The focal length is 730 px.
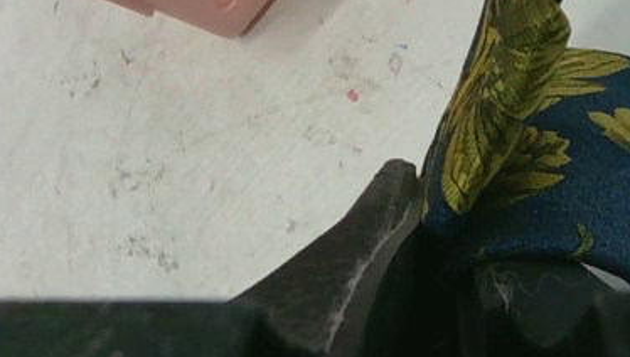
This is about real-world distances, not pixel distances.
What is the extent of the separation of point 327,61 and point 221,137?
0.05 meters

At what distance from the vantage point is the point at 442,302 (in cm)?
9.9

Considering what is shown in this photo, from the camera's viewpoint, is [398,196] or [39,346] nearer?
[39,346]

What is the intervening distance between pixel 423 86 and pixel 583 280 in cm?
18.2

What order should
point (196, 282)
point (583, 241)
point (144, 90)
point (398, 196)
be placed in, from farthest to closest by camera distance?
1. point (144, 90)
2. point (196, 282)
3. point (398, 196)
4. point (583, 241)

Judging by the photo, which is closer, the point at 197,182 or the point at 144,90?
the point at 197,182

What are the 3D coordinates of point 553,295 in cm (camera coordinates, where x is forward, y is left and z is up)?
(7.9, -2.6, -1.3)

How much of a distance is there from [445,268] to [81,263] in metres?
0.26

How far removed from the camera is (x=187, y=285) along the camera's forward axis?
0.992 ft

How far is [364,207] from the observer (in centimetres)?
11.6

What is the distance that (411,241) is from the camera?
3.93 inches

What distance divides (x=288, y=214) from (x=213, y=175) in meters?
0.04

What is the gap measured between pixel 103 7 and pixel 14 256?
11.7 cm

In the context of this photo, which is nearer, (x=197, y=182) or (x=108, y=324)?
(x=108, y=324)

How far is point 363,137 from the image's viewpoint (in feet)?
0.89

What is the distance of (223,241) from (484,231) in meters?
0.20

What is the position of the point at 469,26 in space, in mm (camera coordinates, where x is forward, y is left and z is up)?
(254, -55, 54)

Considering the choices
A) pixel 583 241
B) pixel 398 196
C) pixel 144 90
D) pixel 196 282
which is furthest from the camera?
pixel 144 90

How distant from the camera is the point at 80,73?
1.158 ft

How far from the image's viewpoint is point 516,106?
0.09 m

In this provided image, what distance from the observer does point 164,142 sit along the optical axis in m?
0.32

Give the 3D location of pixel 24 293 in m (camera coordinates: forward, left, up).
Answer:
(0.348, 0.121, -0.048)

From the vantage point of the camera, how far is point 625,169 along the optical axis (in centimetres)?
11.2
